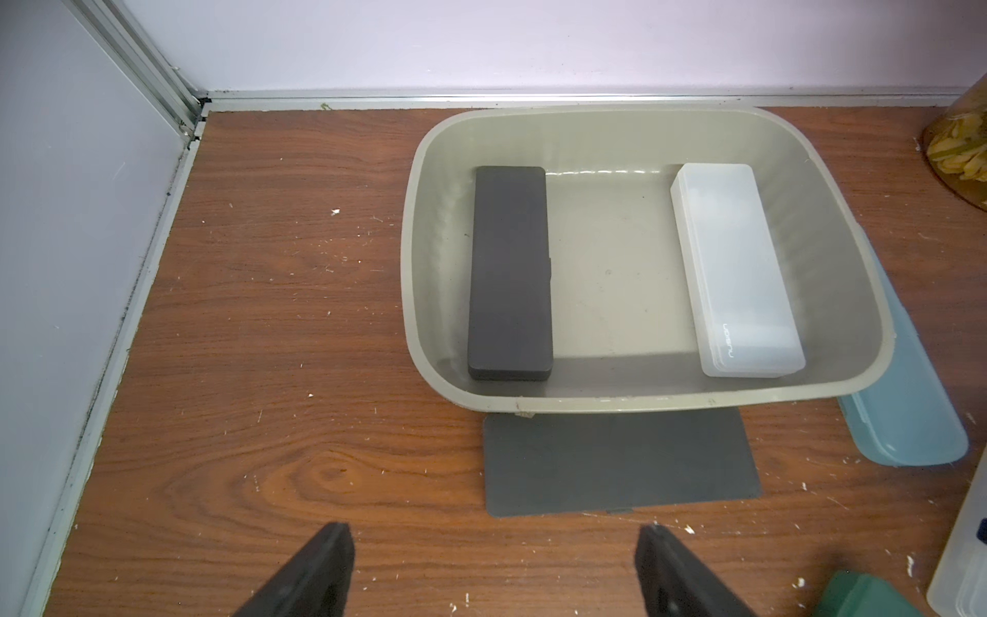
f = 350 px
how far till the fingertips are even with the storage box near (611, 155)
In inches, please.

approx. 12.7 inches

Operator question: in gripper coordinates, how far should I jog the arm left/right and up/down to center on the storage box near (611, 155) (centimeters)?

12.0 centimeters to the right; 7.2 centimeters up

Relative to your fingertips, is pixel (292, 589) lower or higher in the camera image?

lower

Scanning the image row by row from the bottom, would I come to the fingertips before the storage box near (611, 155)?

yes

